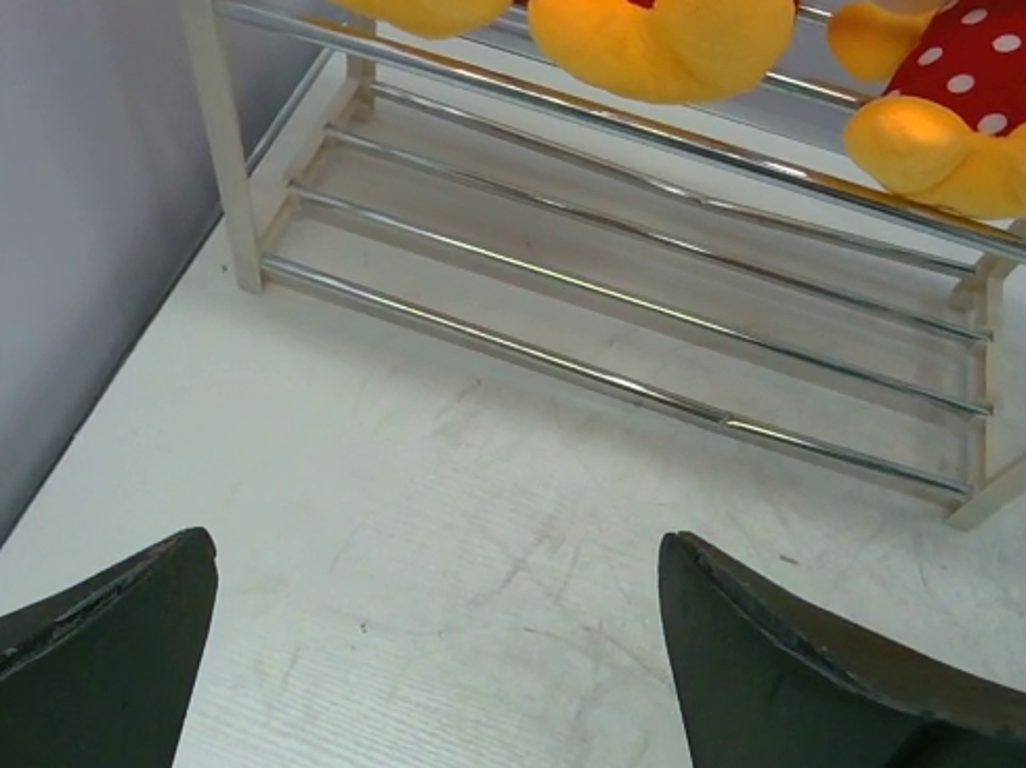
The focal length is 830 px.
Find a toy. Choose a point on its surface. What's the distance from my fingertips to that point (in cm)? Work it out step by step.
Where the fingertips would meet: at (439, 547), depth ≈ 14.9 cm
Toy: at (674, 22), depth ≈ 28.6 cm
Forward = object depth − fingertip depth = 28.6 − 14.9 = 13.7 cm
Right of the fingertips ≈ 7.7 cm
Down from the fingertips ≈ -16.8 cm
Straight-line distance = √(forward² + right² + down²) = √(13.7² + 7.7² + (-16.8)²) = 23.0 cm
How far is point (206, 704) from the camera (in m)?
0.387
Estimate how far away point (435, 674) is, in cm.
40.3
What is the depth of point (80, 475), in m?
0.437
